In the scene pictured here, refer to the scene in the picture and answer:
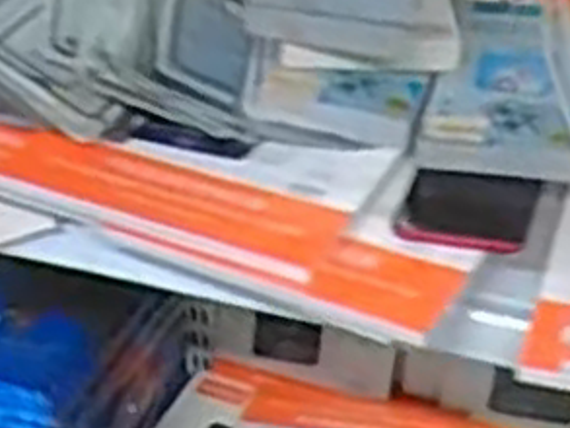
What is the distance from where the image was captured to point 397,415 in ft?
3.82

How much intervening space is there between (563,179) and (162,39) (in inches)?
9.62

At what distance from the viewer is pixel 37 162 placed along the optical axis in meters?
0.80

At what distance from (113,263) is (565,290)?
0.26 metres

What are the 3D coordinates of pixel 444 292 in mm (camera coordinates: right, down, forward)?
(82, 40, 695)

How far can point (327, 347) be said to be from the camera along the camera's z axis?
3.930 feet

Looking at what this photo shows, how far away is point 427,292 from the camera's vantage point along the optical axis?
27.58 inches

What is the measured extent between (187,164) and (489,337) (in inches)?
7.98

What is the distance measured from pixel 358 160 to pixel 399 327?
0.398 feet

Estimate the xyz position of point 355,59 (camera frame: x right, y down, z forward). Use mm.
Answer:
(41, -90, 796)

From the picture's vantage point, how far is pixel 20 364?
41.03 inches

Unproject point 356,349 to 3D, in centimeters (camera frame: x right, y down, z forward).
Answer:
(6.4, 11.9, 120.1)

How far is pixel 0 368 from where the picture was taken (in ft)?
3.41

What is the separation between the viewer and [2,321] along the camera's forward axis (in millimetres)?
1063

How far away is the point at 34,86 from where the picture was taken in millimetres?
795

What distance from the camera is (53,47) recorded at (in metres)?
0.80
